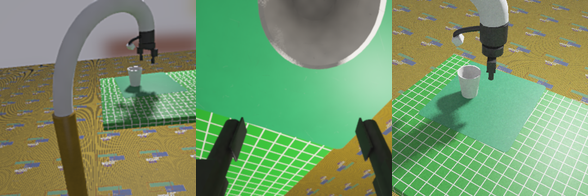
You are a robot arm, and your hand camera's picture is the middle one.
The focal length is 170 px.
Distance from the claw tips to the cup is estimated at 9.2cm.
